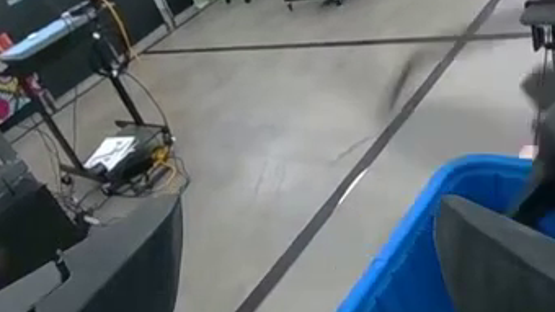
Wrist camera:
camera range to the spot at pixel [146, 195]: 2.9 meters
point-to-point distance the spot at pixel [355, 43]–the spot at pixel [146, 195]: 1.7 meters
range to the spot at pixel [98, 48]: 2.9 meters
depth margin the spot at pixel [214, 250] over the spot at pixel [103, 252]: 2.3 meters
